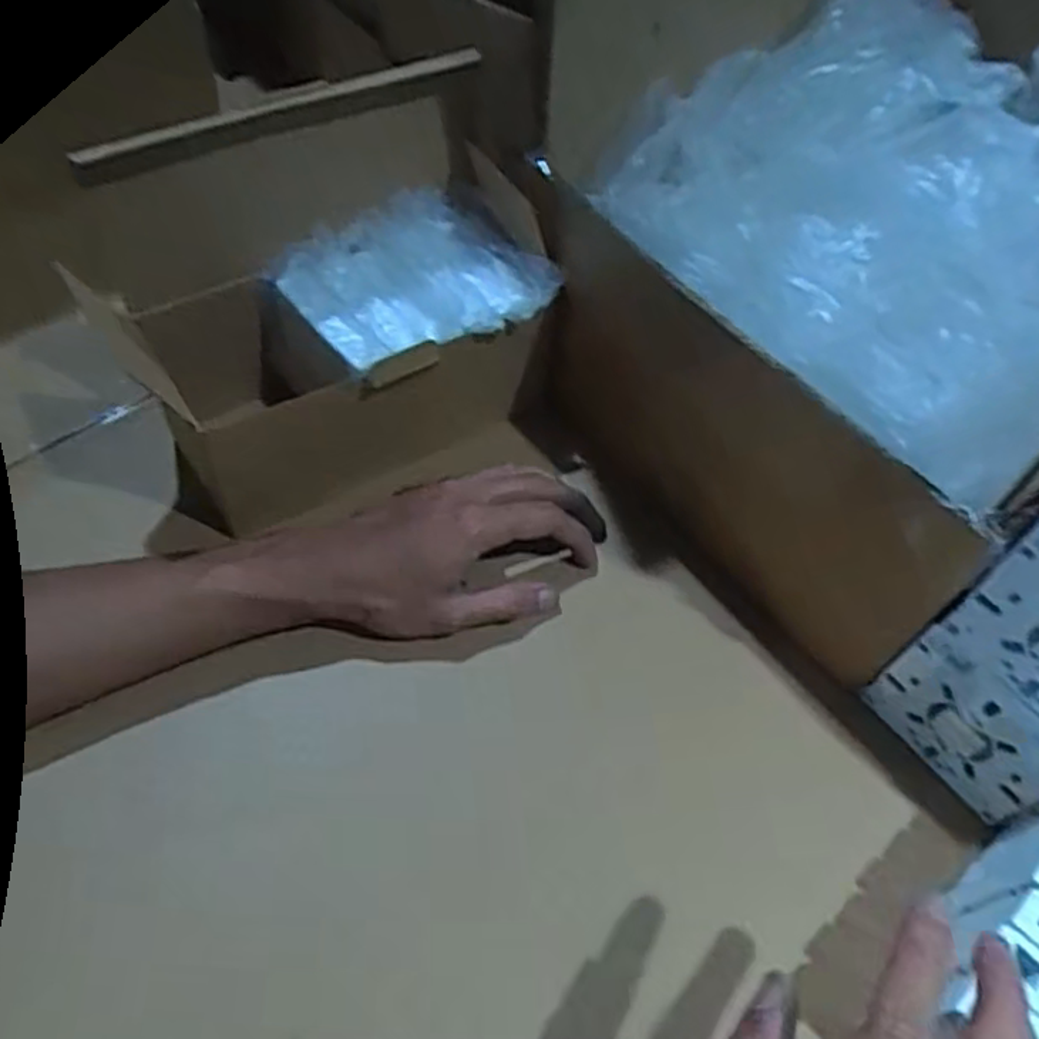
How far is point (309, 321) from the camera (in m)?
0.405
